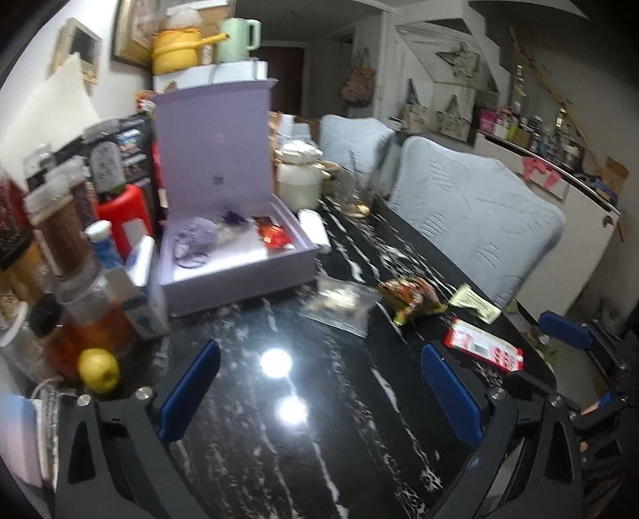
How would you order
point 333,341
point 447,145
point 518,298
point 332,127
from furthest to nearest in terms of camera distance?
point 447,145
point 518,298
point 332,127
point 333,341

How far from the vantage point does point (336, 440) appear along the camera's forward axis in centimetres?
19.3

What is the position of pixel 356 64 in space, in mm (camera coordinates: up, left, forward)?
(2049, -385, 1780)

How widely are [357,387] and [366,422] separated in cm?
4.2

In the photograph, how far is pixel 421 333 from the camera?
0.301 metres

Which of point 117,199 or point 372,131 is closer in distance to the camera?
point 117,199

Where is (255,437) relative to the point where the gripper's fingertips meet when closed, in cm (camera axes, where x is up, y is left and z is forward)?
(-12.6, 6.0, 6.0)

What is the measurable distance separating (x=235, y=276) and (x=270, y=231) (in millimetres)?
133

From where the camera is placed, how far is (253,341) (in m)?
0.279

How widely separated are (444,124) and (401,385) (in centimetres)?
259.3

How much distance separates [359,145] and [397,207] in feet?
1.053

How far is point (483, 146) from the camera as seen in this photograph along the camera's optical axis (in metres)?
1.278

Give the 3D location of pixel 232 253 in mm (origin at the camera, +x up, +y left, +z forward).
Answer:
(29, 148, 405)

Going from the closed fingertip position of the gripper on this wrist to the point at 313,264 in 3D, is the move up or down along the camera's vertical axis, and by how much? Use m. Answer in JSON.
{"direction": "up", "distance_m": 0.044}

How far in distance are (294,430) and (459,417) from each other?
0.601 feet

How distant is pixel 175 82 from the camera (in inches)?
18.49

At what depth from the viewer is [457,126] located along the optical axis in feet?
6.281

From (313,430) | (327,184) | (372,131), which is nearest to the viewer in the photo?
(313,430)

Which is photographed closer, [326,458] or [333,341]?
[326,458]

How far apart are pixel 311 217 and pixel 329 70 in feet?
10.826

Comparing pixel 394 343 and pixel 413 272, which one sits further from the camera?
pixel 413 272

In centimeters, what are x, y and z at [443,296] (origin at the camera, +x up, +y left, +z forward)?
(-4.2, -20.2, 35.8)

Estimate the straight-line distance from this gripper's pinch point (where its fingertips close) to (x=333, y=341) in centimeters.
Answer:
16.6

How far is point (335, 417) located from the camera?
8.41 inches

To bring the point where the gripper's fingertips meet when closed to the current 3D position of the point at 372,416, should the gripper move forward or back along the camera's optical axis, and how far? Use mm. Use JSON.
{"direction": "forward", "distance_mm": 84}

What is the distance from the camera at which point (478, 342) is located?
273mm

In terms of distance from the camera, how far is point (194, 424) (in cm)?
18.9
